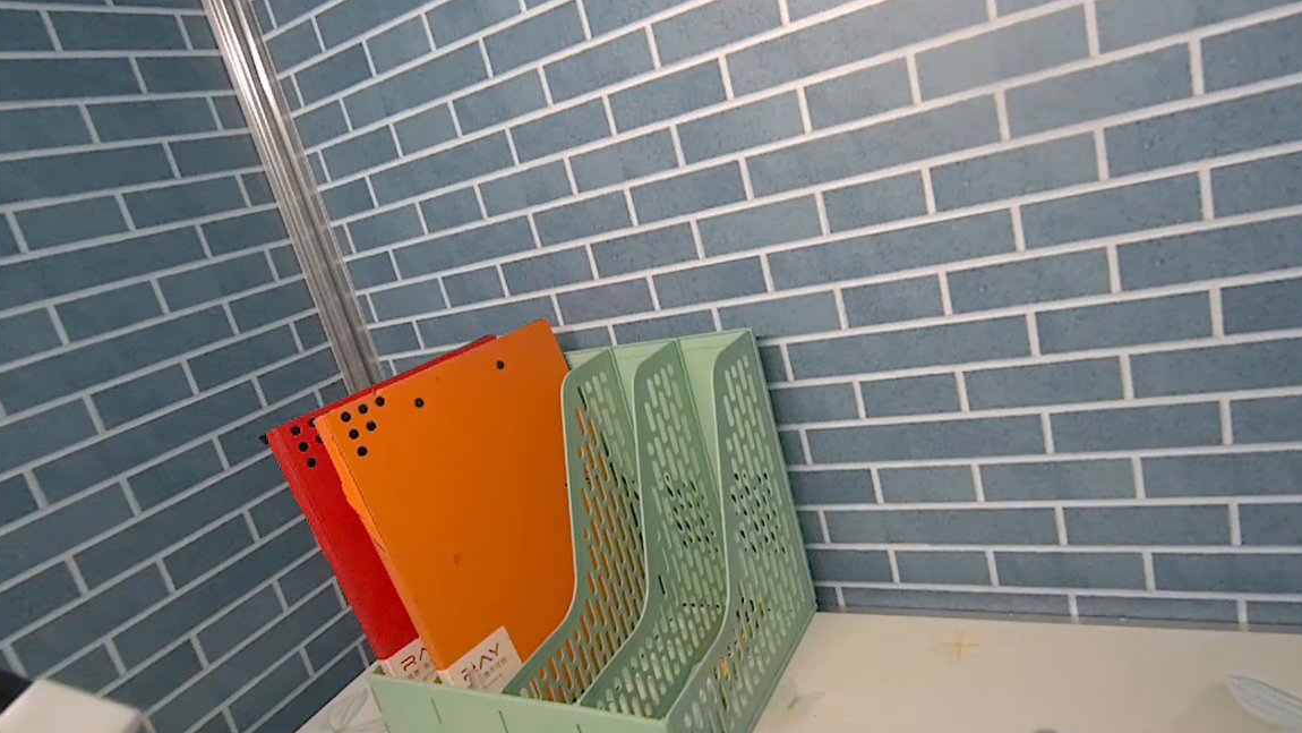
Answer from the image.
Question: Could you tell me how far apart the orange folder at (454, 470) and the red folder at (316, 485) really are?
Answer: The actual distance between the orange folder at (454, 470) and the red folder at (316, 485) is close to 124 mm.

